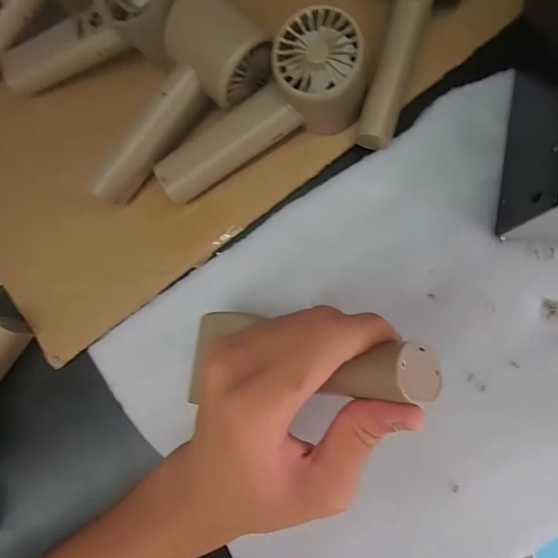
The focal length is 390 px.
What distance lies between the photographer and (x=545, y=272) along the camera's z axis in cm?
25.1

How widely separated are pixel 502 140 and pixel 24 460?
43.4 cm

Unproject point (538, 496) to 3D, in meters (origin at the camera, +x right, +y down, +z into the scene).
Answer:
(0.164, 0.137, 0.238)

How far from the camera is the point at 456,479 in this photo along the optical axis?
24.7cm

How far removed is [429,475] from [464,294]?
0.122 m

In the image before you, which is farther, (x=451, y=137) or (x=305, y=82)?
(x=451, y=137)

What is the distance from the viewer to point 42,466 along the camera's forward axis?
0.314 meters

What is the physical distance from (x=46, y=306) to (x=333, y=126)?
0.840 ft

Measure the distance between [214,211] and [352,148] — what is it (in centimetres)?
11.1

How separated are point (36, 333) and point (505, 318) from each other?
342mm

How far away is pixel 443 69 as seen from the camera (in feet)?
0.903

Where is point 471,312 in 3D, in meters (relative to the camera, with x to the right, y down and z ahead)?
(0.128, 0.023, 0.256)

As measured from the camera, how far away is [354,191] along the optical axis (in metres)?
0.274

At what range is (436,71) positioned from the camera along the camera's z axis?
0.904 feet

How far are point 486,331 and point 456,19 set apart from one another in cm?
21.7

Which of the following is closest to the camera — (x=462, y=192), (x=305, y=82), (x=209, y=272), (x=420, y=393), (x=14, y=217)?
(x=420, y=393)

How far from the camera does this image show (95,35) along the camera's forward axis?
27.9 centimetres

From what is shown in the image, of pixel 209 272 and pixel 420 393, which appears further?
pixel 209 272

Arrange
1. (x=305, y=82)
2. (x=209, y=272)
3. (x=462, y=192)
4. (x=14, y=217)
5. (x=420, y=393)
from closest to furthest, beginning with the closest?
(x=420, y=393)
(x=305, y=82)
(x=462, y=192)
(x=209, y=272)
(x=14, y=217)

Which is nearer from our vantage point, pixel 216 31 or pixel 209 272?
pixel 216 31

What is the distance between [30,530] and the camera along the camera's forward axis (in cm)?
30.7

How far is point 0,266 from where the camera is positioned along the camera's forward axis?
0.317m

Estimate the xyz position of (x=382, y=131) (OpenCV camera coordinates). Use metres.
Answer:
(0.068, -0.096, 0.257)
